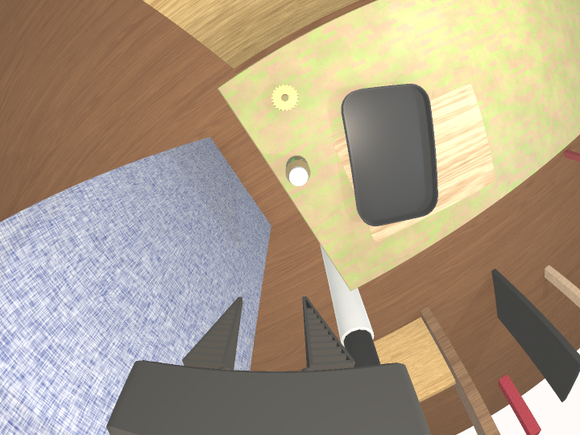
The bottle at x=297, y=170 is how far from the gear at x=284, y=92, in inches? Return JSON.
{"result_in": 6.0}
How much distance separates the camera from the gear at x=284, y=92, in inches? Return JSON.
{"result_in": 18.0}
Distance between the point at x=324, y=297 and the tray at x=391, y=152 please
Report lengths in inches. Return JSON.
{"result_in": 49.4}
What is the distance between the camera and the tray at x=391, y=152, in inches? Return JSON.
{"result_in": 20.0}
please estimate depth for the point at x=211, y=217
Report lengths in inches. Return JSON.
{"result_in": 33.6}
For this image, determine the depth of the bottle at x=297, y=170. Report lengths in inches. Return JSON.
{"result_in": 16.8}
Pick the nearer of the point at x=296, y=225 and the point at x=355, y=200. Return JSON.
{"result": "point at x=355, y=200"}
